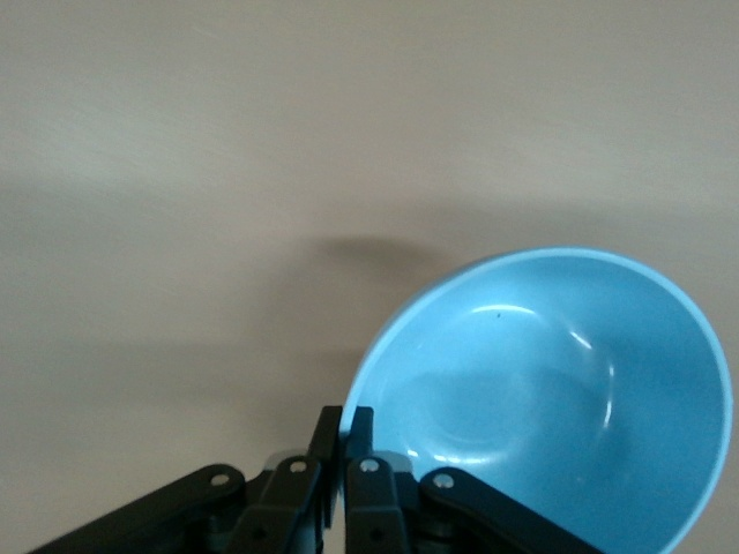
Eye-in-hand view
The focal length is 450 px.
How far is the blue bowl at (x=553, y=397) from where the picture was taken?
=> ~7.3 inches
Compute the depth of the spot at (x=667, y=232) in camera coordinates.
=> ~9.5 inches
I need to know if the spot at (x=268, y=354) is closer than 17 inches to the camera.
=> yes
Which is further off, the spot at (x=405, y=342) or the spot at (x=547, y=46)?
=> the spot at (x=547, y=46)
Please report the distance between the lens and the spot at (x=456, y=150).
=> ~8.8 inches
